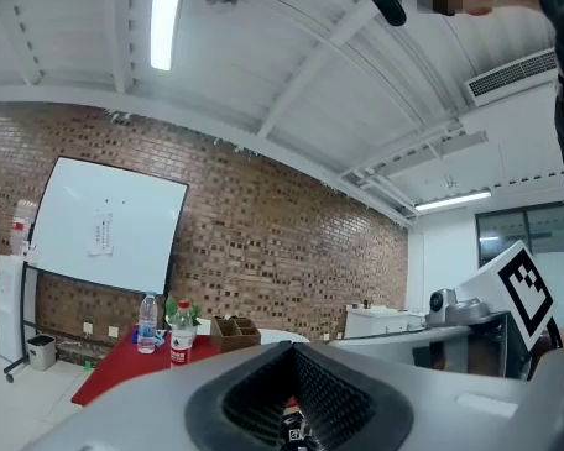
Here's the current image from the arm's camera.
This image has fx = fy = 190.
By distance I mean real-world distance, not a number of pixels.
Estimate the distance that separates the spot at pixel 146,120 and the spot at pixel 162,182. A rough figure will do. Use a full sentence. In the real scene, the spot at pixel 146,120 and the spot at pixel 162,182 are separated by 1.0 m, point to point.
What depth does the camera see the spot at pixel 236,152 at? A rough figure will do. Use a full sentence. The spot at pixel 236,152 has a depth from the camera of 2.1 m.
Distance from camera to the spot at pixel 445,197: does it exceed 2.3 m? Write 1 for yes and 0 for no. 1
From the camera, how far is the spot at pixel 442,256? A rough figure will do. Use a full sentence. The camera is separated from the spot at pixel 442,256 by 2.9 m.
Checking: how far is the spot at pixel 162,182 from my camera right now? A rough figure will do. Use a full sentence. From the viewpoint of this photo, the spot at pixel 162,182 is 1.4 m away.
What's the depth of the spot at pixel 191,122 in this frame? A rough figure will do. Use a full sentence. From the viewpoint of this photo, the spot at pixel 191,122 is 1.9 m away.
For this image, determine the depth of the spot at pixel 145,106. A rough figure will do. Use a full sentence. From the viewpoint of this photo, the spot at pixel 145,106 is 1.7 m away.
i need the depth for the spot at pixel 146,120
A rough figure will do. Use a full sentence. Relative to the camera, the spot at pixel 146,120 sits at a depth of 1.7 m.
